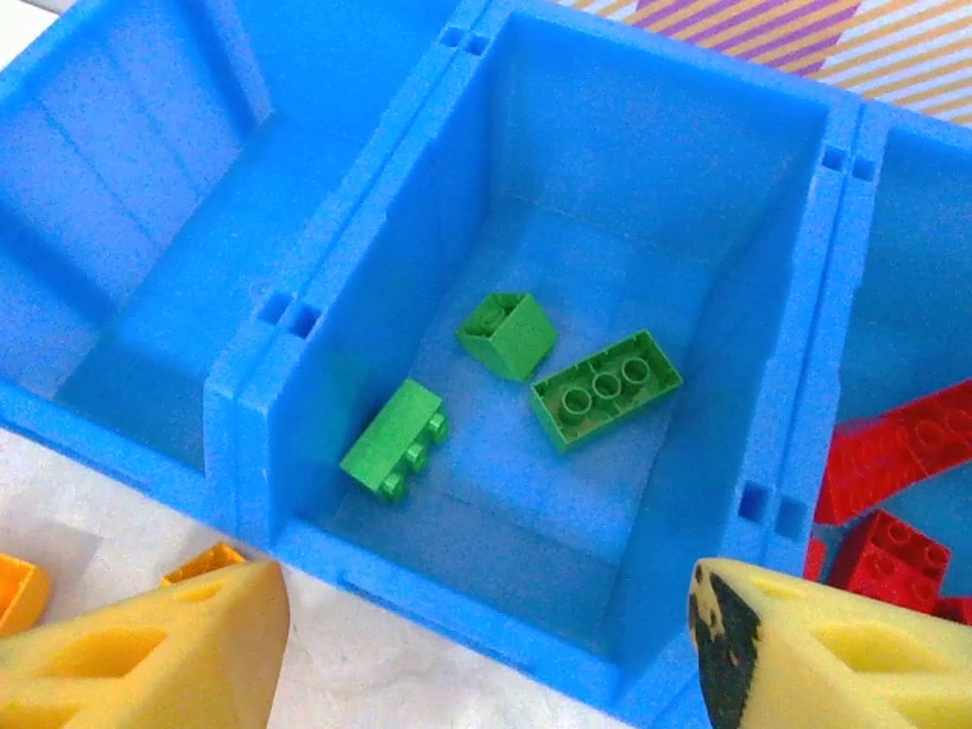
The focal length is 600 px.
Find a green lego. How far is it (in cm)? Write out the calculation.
Location: (588, 395)
Endpoints: (540, 422), (664, 354)
Apparent span = sqrt((664 - 540)^2 + (422 - 354)^2) = 141 px
Real span: about 6.7 cm
Depth = focal length * real span / apparent span = 600 * 6.7 / 141 = 28.5 cm
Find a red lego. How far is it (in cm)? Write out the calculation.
Location: (916, 441)
Endpoints: (877, 417), (909, 483)
Apparent span = sqrt((909 - 877)^2 + (483 - 417)^2) = 73 px
Real span: about 3.2 cm
Depth = focal length * real span / apparent span = 600 * 3.2 / 73 = 26.3 cm
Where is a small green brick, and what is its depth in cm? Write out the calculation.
Location: (508, 333)
Endpoints: (479, 305), (541, 361)
Apparent span = sqrt((541 - 479)^2 + (361 - 305)^2) = 84 px
Real span: about 4.1 cm
Depth = focal length * real span / apparent span = 600 * 4.1 / 84 = 29.3 cm
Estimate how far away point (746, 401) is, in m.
0.188
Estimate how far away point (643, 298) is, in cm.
30.9
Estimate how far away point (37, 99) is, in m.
0.225
